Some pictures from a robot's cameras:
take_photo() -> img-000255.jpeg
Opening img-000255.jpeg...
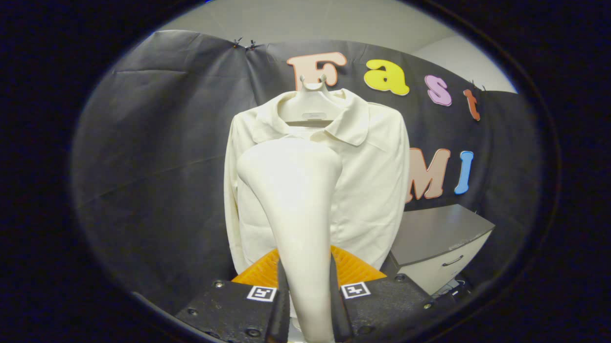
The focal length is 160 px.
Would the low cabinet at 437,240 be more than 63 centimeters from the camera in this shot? no
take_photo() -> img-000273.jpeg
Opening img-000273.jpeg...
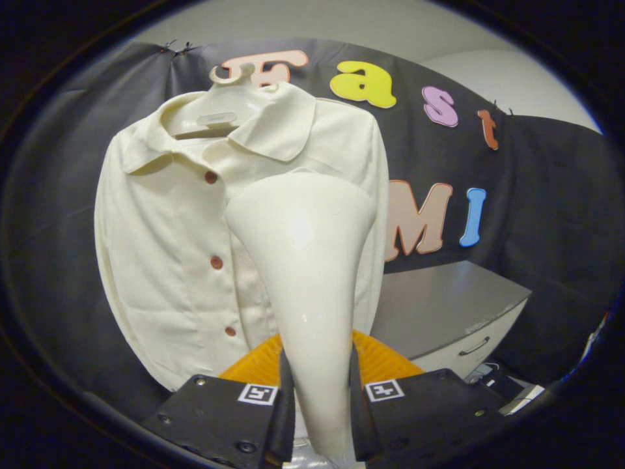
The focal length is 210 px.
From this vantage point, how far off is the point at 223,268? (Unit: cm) approximately 21 centimeters
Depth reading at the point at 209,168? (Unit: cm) approximately 18 centimeters
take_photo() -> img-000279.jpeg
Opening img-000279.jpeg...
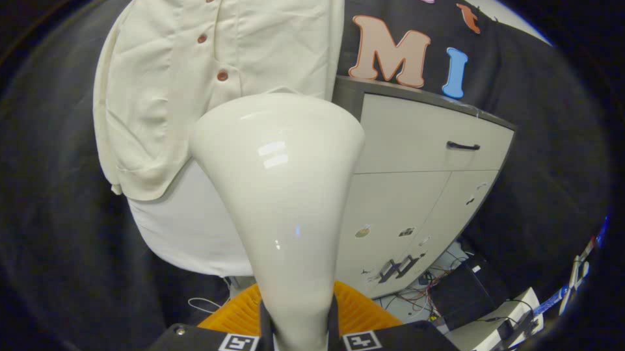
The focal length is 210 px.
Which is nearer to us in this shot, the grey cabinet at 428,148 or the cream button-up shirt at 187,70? the cream button-up shirt
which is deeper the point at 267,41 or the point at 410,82 the point at 410,82
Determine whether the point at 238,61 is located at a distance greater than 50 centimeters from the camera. no
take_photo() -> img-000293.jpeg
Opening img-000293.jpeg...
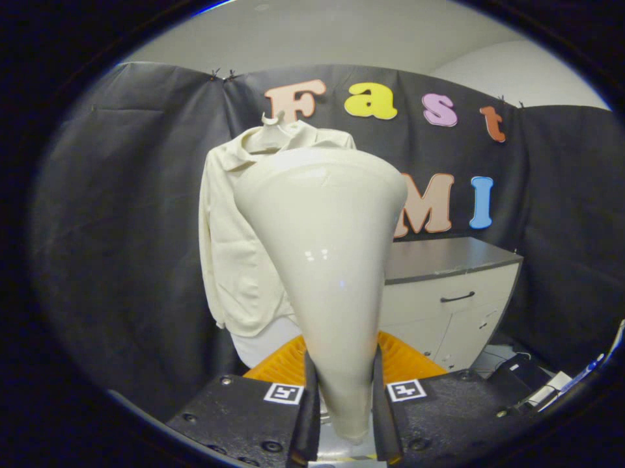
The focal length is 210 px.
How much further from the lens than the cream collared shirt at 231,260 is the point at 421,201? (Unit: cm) approximately 31 centimeters
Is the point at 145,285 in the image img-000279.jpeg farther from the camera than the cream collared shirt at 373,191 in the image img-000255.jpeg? yes
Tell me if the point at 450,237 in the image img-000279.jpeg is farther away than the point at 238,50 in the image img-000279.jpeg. yes
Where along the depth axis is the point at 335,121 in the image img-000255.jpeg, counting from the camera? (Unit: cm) approximately 28 centimeters
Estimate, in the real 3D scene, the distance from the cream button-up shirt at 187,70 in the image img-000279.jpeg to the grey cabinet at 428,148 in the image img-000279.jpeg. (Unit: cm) approximately 41 centimeters
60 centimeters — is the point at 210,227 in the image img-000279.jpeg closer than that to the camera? yes
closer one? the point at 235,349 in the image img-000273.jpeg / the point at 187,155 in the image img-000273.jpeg the point at 187,155 in the image img-000273.jpeg
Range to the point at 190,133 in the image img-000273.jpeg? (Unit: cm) approximately 19 centimeters
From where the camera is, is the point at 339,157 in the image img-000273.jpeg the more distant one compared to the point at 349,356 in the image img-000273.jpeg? yes
